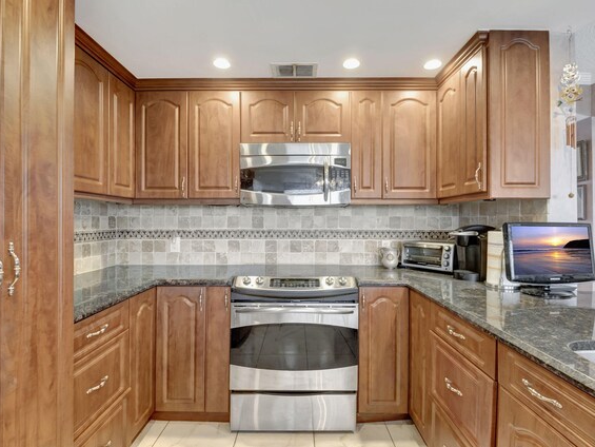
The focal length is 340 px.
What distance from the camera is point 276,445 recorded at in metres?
1.96

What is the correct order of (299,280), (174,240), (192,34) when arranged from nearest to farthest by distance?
(192,34), (299,280), (174,240)

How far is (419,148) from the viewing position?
2.45m

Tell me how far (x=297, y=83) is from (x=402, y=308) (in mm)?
1673

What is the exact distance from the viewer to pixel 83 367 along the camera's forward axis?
1435mm

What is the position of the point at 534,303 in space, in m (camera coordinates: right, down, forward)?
(1.04, 0.35, 1.51)

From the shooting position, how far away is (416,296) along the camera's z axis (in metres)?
2.00

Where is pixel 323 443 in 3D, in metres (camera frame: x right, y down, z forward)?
(0.15, 1.28, 1.98)

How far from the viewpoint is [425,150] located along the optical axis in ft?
8.03

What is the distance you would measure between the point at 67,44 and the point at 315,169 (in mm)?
1533

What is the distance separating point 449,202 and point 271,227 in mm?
1324

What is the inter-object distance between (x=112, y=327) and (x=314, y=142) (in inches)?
65.9

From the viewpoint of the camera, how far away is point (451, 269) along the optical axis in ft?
7.44

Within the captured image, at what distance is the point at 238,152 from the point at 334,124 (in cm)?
71

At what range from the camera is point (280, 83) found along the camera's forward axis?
7.90 feet

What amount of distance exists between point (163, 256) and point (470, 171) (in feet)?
7.44

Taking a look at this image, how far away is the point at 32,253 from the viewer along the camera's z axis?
1.01 meters

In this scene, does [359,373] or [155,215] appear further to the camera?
[155,215]

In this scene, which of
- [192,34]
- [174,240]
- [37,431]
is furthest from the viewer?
[174,240]

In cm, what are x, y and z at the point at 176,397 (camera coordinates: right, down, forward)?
(-76, 109, 211)

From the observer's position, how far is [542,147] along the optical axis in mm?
1847

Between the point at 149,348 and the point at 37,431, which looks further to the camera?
the point at 149,348

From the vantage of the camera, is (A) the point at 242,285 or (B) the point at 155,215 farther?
(B) the point at 155,215
